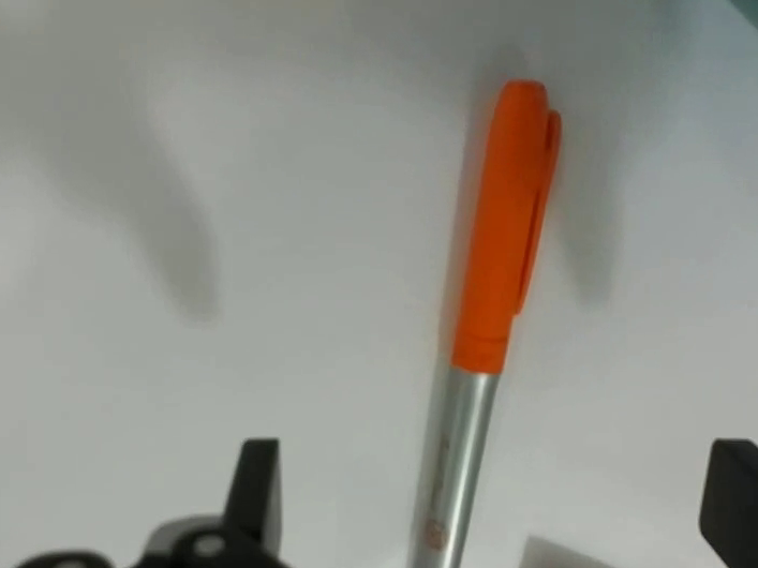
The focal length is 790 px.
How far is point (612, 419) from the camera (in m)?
0.204
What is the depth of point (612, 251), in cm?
18.7
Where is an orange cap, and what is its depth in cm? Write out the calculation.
Position in the image: (523, 134)
Edges: (481, 372), (534, 82)
Size in pixels = sqrt((534 - 481)**2 + (372 - 82)**2) = 295 px
True size ~ 6.5 cm
Distance = focal length * true size / size in pixels = 790 * 6.5 / 295 = 17.4 cm
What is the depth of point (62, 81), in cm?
16.8
